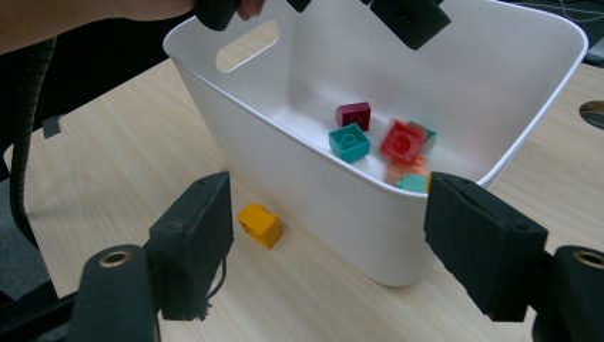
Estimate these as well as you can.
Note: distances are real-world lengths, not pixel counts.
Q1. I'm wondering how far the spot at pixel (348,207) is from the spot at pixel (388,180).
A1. Approx. 0.135 m.

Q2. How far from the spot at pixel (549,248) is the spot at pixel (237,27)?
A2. Approx. 0.334 m.

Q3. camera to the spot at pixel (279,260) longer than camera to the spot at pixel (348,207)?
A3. Yes.

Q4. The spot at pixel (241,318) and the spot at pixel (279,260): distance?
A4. Approx. 0.056 m.

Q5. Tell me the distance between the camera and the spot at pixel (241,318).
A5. Approx. 0.249 m.

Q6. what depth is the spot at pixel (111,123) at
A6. Approx. 0.429 m.

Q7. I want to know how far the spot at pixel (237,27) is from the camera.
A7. Approx. 0.295 m.

